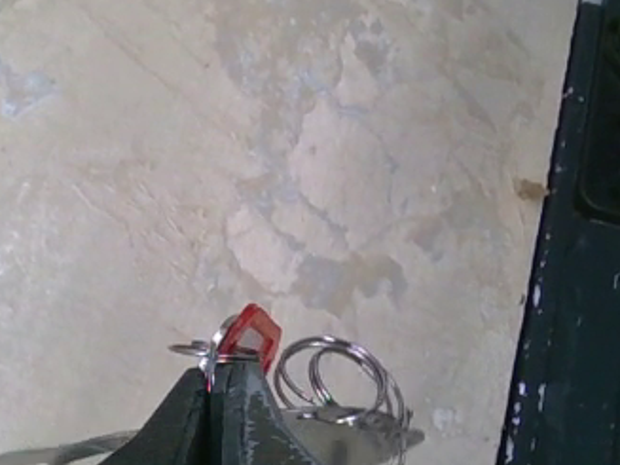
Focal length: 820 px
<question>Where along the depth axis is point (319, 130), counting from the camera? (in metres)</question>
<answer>0.386 m</answer>
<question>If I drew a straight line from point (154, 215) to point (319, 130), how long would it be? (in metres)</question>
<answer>0.088 m</answer>
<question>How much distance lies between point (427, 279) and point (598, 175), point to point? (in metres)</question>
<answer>0.094 m</answer>
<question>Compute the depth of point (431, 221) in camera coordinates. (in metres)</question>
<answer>0.369 m</answer>
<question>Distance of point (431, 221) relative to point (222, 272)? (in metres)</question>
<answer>0.097 m</answer>
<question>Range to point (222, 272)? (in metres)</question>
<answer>0.347 m</answer>
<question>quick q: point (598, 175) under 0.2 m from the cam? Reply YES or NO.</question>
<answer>NO</answer>
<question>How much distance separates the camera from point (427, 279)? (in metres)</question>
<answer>0.356 m</answer>
